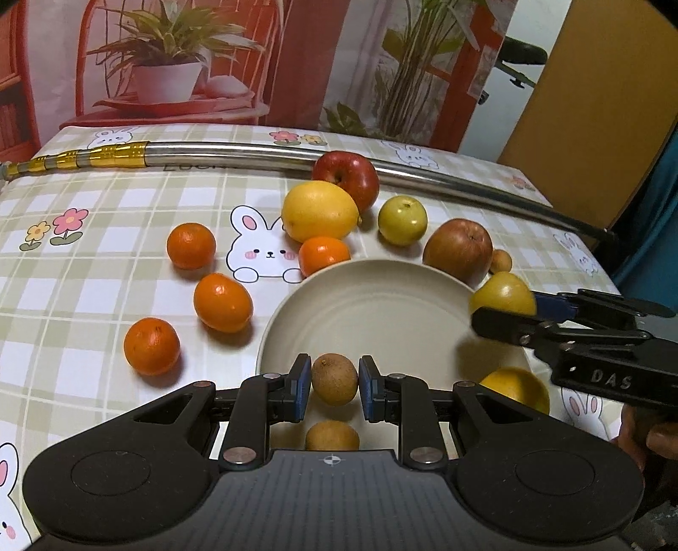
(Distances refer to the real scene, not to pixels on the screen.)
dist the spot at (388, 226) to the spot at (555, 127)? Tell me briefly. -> Around 53.8 cm, point to point.
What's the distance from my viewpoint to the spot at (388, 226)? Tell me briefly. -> 27.5 cm from the camera.
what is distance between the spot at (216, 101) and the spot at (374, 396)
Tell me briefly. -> It's about 63.4 cm.
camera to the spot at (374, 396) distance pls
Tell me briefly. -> It's about 10.5 cm away.
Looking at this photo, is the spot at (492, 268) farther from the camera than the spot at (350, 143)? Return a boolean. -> false
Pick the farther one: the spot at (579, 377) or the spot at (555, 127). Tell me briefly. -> The spot at (555, 127), it's more distant.
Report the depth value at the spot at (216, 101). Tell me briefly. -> 52.3 cm from the camera.
